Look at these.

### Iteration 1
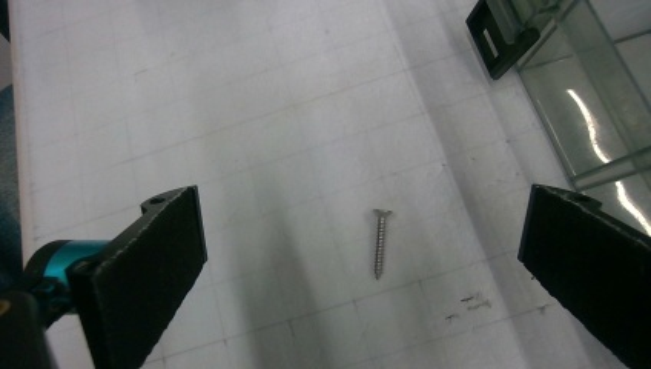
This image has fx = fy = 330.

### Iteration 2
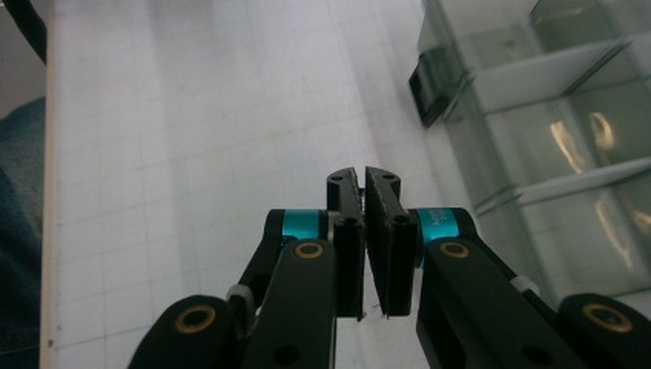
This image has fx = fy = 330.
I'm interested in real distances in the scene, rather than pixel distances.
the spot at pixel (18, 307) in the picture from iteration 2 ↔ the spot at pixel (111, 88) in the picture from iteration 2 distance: 18.5 centimeters
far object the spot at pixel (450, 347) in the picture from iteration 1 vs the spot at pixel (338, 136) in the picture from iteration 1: the spot at pixel (338, 136) in the picture from iteration 1
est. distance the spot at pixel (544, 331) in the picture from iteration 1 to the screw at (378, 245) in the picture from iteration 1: 6.0 centimeters
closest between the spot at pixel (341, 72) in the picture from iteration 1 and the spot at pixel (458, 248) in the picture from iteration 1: the spot at pixel (458, 248) in the picture from iteration 1
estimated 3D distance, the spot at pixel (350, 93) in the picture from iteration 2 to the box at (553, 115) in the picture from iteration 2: 10.3 centimeters
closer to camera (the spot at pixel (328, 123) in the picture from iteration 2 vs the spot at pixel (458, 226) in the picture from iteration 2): the spot at pixel (458, 226) in the picture from iteration 2
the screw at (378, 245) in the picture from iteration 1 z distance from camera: 12.0 centimeters
